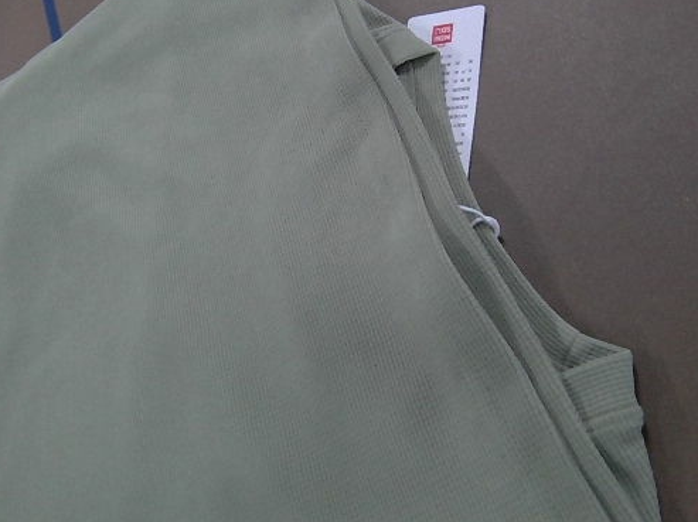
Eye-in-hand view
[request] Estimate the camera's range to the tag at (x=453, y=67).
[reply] 30.7 cm
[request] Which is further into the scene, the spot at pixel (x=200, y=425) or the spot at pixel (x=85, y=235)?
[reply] the spot at pixel (x=85, y=235)
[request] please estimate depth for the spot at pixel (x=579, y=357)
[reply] 24.3 cm
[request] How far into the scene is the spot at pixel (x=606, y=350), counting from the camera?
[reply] 24.0 cm
